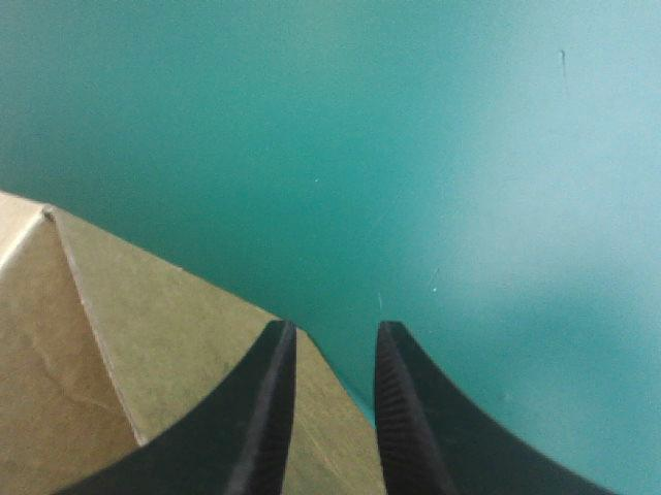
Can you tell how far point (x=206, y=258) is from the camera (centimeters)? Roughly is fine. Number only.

34

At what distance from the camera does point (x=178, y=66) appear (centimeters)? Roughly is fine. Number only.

36

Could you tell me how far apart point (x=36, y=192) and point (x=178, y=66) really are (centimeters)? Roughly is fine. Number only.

16

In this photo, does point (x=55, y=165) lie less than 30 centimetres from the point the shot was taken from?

No.

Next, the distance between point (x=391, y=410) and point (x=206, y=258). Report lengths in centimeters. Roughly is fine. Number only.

26

